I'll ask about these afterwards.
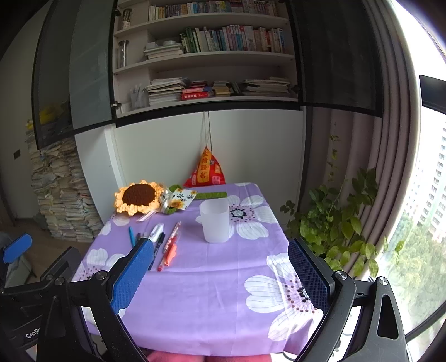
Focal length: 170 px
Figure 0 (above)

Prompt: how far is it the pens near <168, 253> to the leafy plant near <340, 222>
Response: 64.1 cm

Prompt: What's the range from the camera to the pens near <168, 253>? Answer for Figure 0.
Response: 39.0 cm

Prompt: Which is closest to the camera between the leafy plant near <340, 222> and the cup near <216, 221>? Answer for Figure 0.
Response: the cup

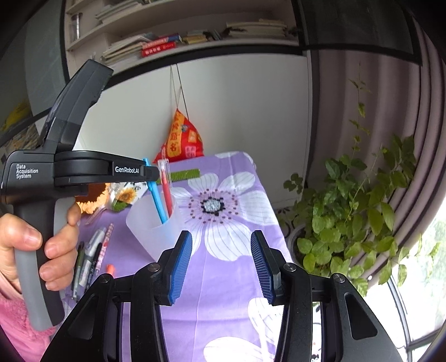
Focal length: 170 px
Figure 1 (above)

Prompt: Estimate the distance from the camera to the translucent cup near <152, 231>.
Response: 18.6 cm

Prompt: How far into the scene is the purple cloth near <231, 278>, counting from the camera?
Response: 21.7 cm

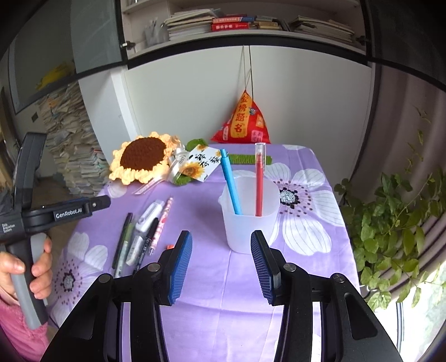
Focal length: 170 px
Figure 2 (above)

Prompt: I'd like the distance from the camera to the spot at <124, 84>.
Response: 55.0 cm

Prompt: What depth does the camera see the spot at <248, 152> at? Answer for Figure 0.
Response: 88.5 cm

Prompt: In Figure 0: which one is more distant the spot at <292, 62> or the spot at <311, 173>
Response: the spot at <311, 173>

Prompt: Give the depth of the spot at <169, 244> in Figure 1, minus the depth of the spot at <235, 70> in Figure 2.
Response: -29.3 cm

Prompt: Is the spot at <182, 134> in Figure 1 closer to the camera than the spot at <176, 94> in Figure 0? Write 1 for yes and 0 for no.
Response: 1

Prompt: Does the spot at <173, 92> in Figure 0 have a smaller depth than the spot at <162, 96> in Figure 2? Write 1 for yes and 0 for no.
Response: 0

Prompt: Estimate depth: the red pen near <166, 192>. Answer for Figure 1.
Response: 21.6 cm

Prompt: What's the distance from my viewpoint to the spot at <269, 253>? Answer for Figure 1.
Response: 8.8 cm

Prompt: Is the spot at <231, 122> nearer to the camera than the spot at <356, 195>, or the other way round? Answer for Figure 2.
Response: the spot at <231, 122>

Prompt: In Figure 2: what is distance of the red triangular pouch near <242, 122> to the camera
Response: 51.0 cm

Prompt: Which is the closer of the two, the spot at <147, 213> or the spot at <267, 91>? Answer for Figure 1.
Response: the spot at <147, 213>

